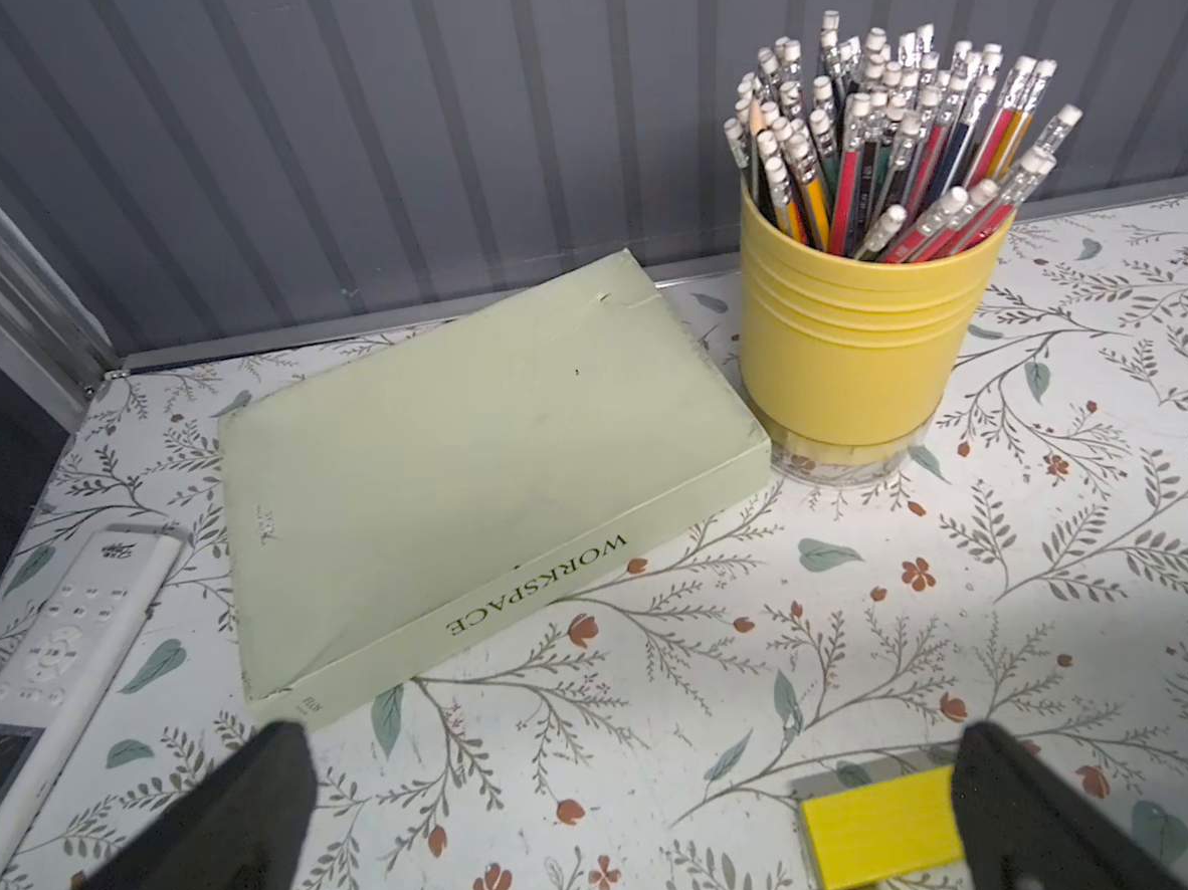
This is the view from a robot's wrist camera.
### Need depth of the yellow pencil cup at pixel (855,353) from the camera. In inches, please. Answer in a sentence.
From the lens, the yellow pencil cup at pixel (855,353) is about 11.7 inches away.

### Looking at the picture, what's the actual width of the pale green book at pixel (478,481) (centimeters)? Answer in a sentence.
The physical width of the pale green book at pixel (478,481) comes out to 17.8 centimeters.

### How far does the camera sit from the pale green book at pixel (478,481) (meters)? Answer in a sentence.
The pale green book at pixel (478,481) lies at roughly 0.355 meters from the camera.

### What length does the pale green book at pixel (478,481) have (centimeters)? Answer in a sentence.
In real life, the pale green book at pixel (478,481) is about 26.9 centimeters long.

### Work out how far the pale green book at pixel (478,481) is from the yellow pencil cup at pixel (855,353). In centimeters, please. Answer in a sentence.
The segment joining the pale green book at pixel (478,481) and the yellow pencil cup at pixel (855,353) has a length of 19.7 centimeters.

